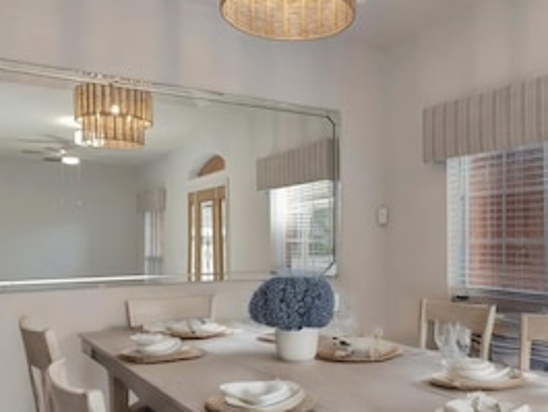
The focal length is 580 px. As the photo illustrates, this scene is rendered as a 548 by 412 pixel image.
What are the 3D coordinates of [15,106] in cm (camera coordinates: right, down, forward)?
(-129, -50, 321)

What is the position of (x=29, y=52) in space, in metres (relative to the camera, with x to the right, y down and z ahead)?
(-1.22, -0.78, 3.22)

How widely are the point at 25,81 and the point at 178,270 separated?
128 centimetres

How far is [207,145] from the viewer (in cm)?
363

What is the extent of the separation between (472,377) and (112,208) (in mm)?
2308

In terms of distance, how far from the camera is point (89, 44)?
11.0ft

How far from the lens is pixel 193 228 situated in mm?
3602

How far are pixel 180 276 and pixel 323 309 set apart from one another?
1.67 meters

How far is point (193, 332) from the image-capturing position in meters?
2.65

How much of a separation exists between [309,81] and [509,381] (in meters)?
2.73

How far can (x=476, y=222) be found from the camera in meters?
3.56

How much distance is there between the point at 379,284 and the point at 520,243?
48.6 inches

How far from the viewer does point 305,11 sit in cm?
227

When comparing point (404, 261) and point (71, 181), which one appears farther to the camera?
point (404, 261)

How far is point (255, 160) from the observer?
12.4 feet

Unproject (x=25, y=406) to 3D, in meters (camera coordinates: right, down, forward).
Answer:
(-1.22, 1.01, 3.09)

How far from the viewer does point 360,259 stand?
4131 millimetres

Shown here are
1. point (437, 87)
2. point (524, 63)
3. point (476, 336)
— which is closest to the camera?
point (476, 336)

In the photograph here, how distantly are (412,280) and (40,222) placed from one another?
233 cm

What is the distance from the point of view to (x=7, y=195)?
3.16m

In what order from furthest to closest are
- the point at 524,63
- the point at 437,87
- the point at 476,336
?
1. the point at 437,87
2. the point at 524,63
3. the point at 476,336

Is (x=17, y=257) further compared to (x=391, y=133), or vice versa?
(x=391, y=133)

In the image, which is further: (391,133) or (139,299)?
(391,133)
